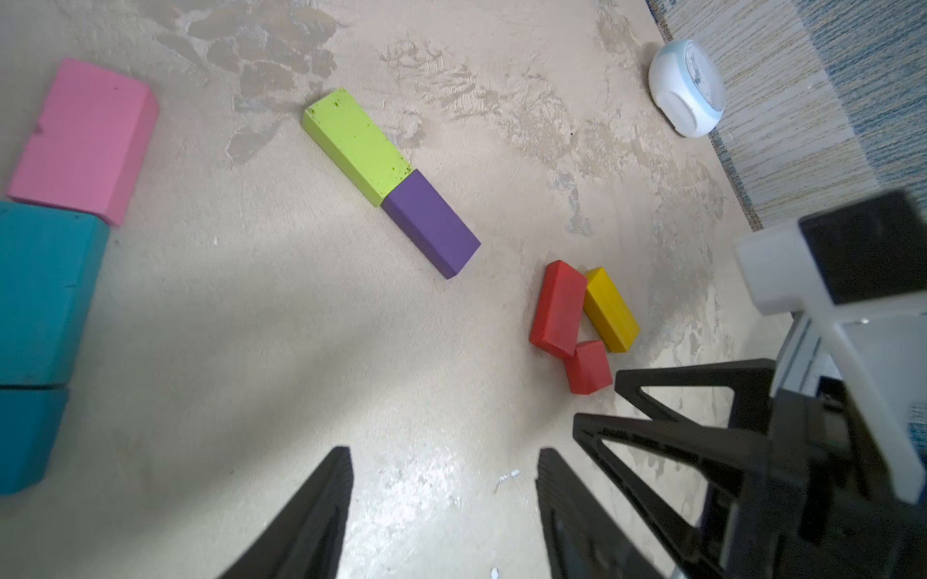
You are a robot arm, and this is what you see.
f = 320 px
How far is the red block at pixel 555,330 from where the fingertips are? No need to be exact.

15 centimetres.

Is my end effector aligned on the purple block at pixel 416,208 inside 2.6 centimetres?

No.

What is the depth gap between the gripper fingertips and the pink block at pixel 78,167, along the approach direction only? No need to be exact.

7 centimetres.

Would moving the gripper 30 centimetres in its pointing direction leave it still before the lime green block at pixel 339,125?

No.

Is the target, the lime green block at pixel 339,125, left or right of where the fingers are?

Left.

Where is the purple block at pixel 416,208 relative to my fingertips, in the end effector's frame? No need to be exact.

Left 2 centimetres, then up 4 centimetres, then forward 13 centimetres.

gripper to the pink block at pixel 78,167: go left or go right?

Left.

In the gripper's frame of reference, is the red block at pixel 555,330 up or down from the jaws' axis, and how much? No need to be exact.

Down 4 centimetres.

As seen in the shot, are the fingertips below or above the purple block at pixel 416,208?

Below.

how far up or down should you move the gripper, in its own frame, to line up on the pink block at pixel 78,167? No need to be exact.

Up 7 centimetres.

